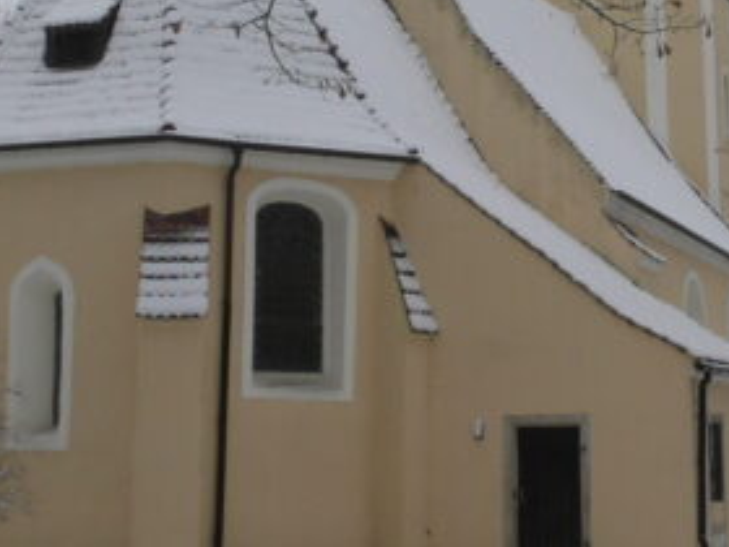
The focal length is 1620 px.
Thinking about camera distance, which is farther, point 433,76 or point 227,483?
point 433,76

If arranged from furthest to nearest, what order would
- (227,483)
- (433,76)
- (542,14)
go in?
(542,14) > (433,76) > (227,483)

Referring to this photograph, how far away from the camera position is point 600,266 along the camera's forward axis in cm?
1992

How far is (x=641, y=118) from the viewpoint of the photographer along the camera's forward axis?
30112 millimetres

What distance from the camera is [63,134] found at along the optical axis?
17466 millimetres

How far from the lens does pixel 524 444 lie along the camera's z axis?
18159mm

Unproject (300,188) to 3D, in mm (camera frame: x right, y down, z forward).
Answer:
(-706, -946, 18114)

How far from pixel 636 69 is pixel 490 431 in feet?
46.5

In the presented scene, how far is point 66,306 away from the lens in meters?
17.6

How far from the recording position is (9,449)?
1731 centimetres

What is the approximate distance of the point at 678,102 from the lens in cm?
3056

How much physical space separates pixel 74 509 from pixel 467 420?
4.34 meters

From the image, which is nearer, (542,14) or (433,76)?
(433,76)

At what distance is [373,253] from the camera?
60.3ft

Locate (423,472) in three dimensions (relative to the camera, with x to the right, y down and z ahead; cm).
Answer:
(66, 220, 1811)

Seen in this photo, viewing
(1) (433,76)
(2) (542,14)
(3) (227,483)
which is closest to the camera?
(3) (227,483)

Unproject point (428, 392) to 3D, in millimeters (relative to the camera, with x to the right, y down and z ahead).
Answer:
(724, 1327, 18297)

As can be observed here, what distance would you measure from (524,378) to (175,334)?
4020mm

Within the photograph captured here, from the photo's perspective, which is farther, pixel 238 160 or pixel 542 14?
pixel 542 14

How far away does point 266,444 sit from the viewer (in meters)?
17.6

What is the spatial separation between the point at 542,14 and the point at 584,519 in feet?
44.6

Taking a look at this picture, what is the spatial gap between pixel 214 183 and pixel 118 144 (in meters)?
1.11

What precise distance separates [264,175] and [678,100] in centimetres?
1471
